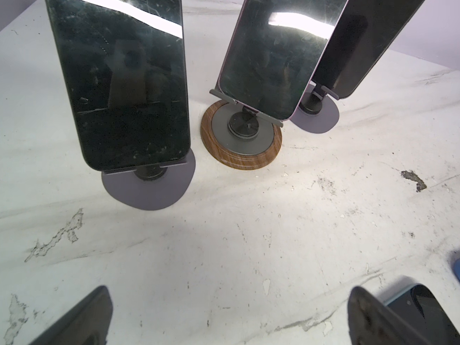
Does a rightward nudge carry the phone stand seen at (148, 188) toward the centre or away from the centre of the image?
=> toward the centre
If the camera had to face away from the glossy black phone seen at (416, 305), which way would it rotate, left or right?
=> left
